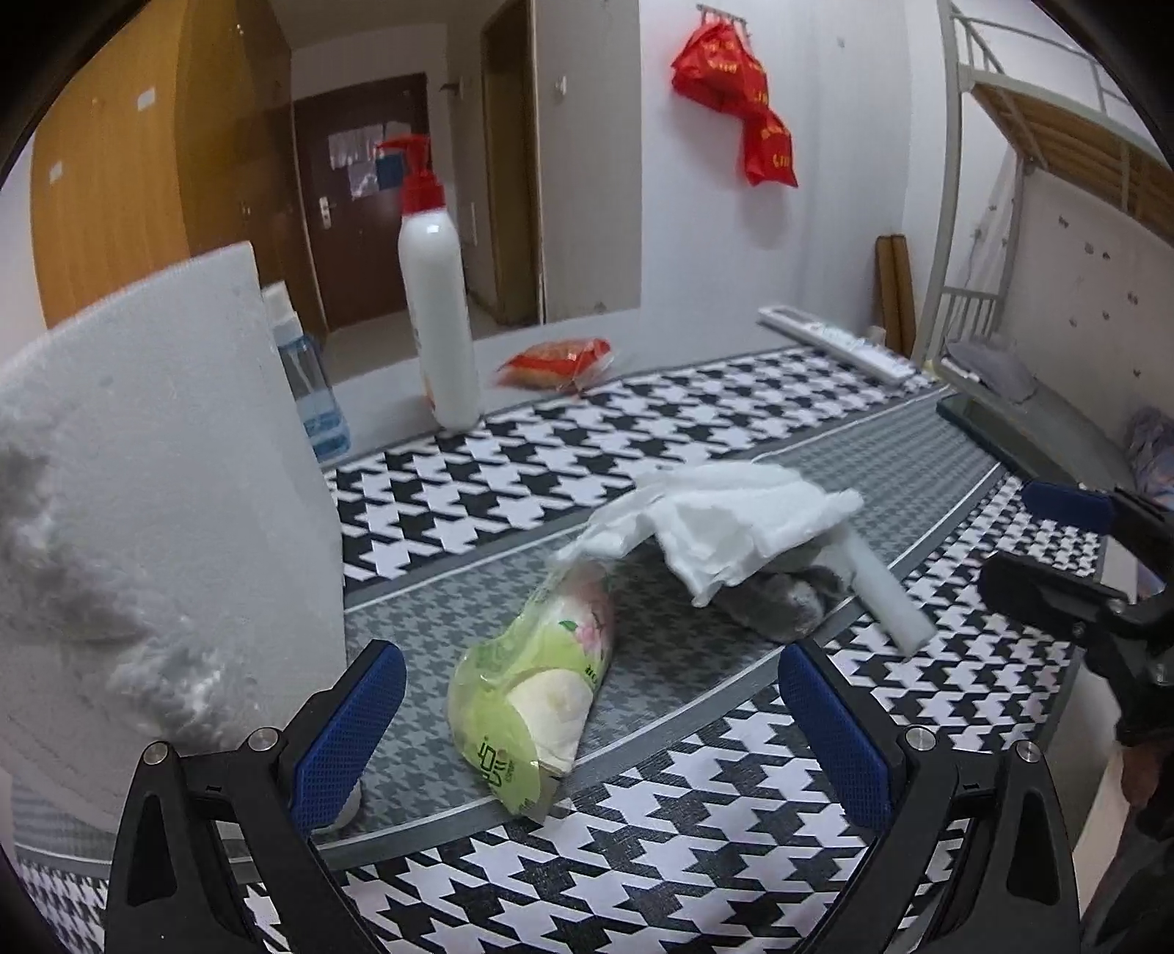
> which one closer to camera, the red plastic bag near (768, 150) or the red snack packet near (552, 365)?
The red snack packet
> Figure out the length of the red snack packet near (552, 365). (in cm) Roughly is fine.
Approximately 8 cm
